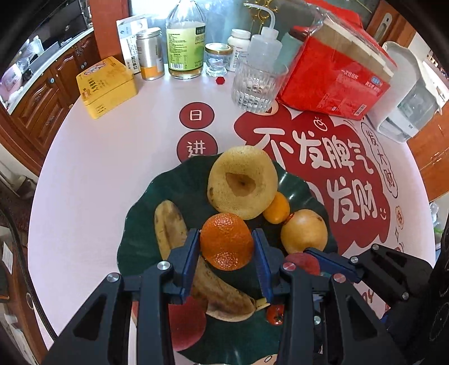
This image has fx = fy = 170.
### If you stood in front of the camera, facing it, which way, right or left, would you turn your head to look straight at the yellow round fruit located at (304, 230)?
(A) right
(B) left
B

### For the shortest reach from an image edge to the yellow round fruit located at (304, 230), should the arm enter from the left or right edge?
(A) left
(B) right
B

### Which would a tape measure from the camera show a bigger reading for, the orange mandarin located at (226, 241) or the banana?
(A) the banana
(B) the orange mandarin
A

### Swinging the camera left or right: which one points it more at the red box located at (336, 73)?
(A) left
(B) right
B

